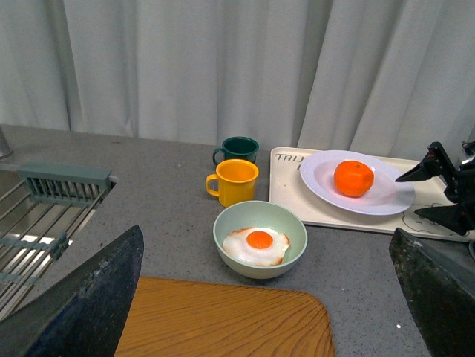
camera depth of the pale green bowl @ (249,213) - 48 centimetres.
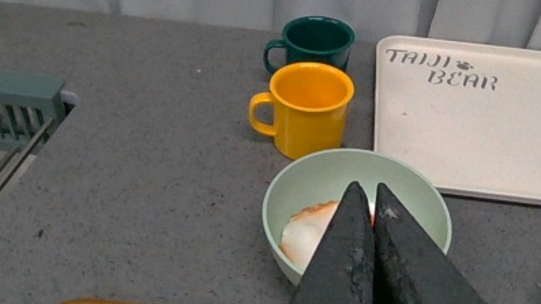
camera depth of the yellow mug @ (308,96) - 53 centimetres.
